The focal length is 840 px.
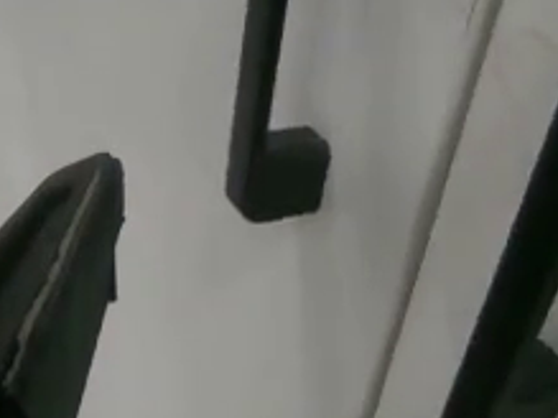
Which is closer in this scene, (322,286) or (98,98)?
(322,286)

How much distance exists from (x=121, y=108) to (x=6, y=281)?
17.6cm

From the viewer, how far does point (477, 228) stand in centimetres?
16.0

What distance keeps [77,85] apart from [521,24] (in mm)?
190

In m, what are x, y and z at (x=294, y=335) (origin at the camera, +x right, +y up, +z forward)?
(0.005, -0.034, 0.225)

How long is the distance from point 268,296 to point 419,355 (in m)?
0.06

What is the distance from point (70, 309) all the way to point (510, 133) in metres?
0.08

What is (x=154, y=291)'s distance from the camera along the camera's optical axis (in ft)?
0.95

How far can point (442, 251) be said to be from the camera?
0.17m

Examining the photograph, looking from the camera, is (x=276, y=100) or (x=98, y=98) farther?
(x=98, y=98)

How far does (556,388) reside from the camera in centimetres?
15.0

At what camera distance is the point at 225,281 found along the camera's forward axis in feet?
0.81

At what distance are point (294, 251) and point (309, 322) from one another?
0.02 m

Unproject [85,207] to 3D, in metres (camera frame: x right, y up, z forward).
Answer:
(-0.025, 0.000, 0.112)

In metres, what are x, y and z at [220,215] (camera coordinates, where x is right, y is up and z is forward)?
(-0.016, -0.002, 0.238)

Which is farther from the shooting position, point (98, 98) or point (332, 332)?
point (98, 98)

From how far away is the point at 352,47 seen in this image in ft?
0.57

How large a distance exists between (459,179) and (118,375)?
0.22 meters

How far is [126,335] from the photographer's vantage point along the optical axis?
0.32 metres

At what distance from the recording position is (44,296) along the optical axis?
98 millimetres

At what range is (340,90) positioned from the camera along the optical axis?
0.18 m
